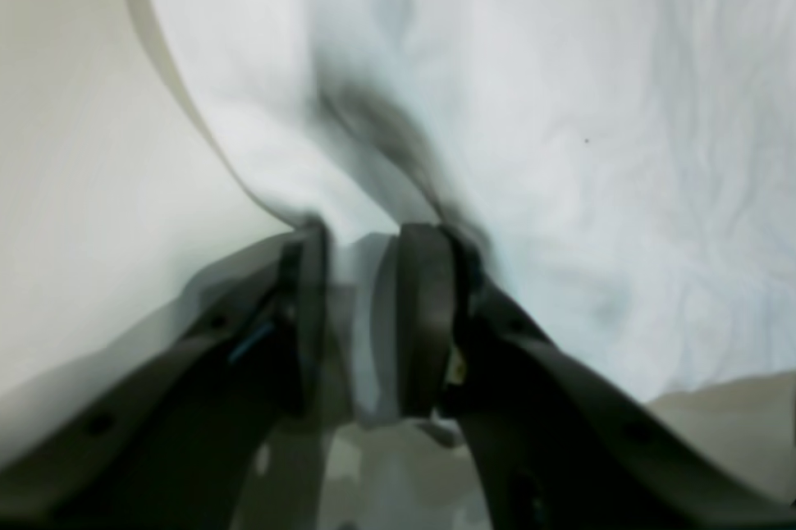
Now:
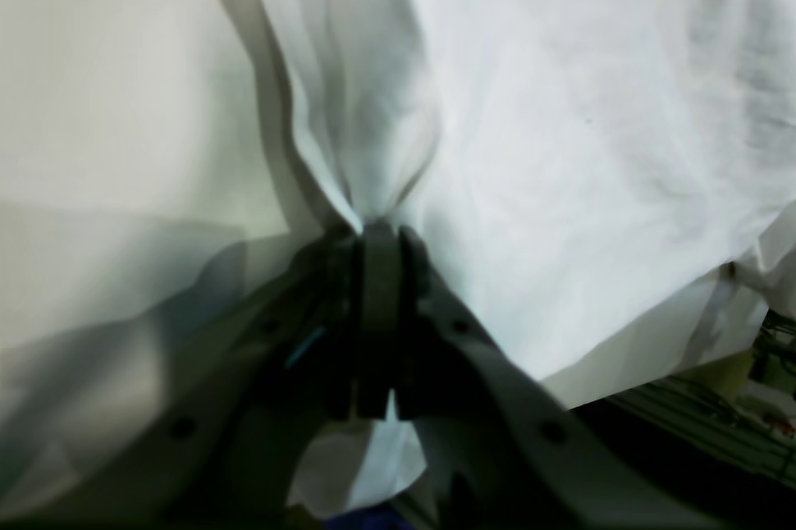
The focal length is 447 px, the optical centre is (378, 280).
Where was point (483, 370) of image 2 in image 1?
on the gripper
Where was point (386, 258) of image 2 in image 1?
on the gripper
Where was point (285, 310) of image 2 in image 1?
on the gripper
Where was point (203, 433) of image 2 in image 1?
on the gripper
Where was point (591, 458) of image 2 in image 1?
on the gripper
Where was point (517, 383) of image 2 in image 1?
on the gripper
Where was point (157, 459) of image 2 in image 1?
on the gripper
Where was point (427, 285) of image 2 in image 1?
on the gripper
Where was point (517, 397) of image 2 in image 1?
on the gripper
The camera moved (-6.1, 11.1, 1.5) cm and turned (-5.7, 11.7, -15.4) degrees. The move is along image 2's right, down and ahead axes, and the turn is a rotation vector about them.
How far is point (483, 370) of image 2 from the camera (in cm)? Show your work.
Match in image 1: it moves with the camera, so can't triangulate
Depth by eye ≈ 7.4 cm
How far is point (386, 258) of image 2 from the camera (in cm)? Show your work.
Match in image 1: it moves with the camera, so can't triangulate
Depth by eye ≈ 10.3 cm
